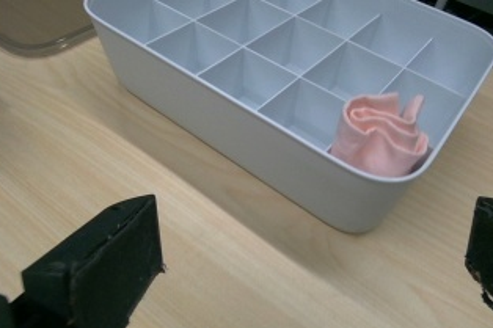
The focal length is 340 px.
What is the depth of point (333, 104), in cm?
28.1
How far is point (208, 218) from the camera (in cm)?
26.2
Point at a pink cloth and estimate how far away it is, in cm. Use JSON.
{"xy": [380, 145], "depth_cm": 21.9}
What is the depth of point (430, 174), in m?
0.31
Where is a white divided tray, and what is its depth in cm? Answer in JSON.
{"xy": [250, 68], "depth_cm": 31.3}
